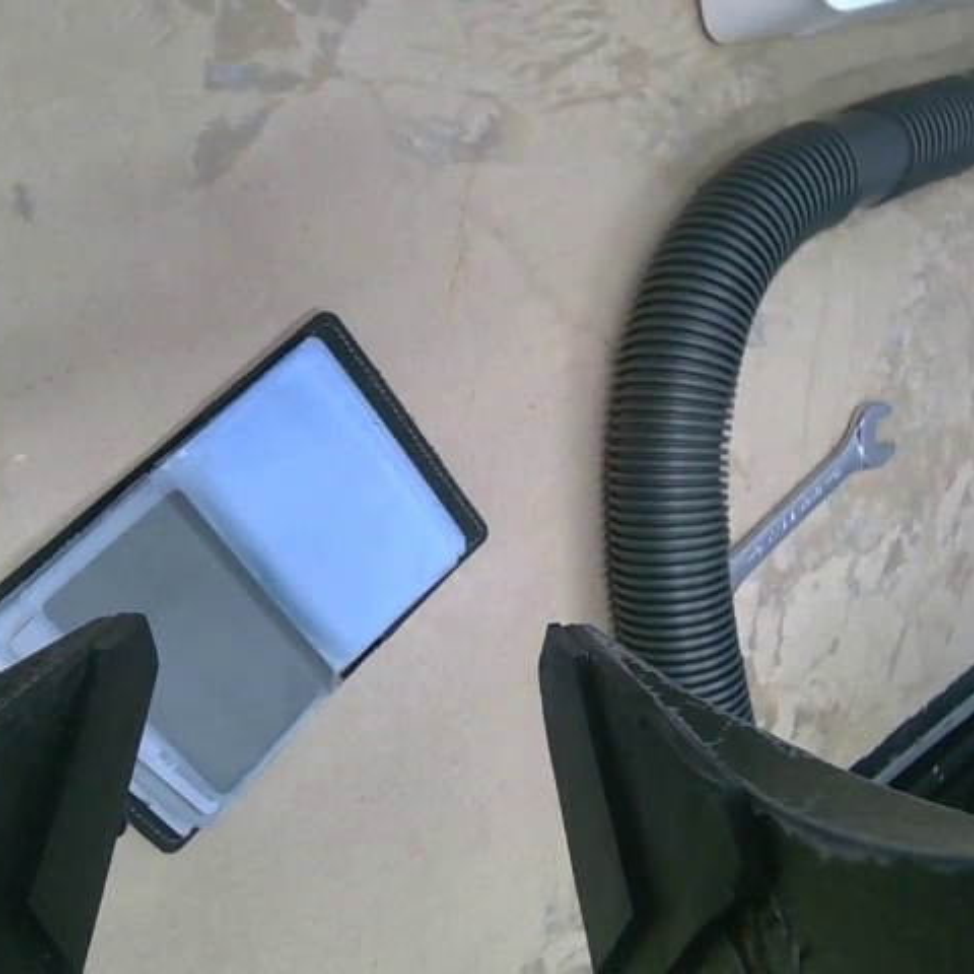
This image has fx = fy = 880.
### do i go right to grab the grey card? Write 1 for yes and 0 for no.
0

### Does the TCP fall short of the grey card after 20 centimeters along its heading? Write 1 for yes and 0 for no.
0

